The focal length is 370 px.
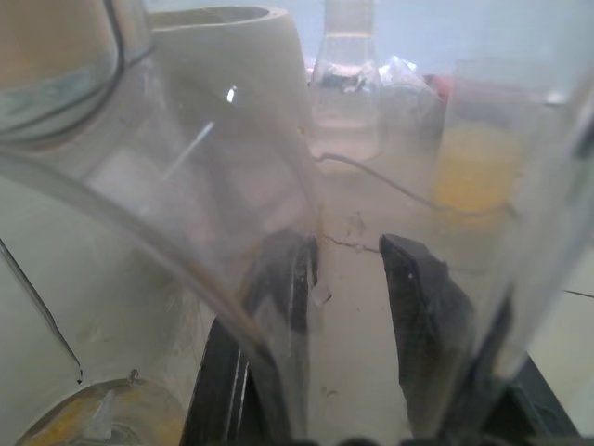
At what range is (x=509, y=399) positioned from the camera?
0.06 meters

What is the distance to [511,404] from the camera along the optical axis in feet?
0.20

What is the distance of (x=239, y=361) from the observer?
63mm

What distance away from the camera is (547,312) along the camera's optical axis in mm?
195

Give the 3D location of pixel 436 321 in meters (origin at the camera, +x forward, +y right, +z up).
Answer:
(0.067, 0.026, -0.018)

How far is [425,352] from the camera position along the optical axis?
6.7cm

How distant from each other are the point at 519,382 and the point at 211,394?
5.2cm

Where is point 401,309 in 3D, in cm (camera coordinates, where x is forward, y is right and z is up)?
(7.8, 2.3, -1.9)

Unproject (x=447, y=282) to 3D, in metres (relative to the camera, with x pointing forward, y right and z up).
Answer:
(0.075, 0.032, -0.012)

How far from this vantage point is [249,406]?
6.0cm

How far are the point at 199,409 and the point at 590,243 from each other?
26.5 cm

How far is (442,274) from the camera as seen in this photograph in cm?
7.5

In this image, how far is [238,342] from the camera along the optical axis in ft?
0.22

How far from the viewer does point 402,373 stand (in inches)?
2.96
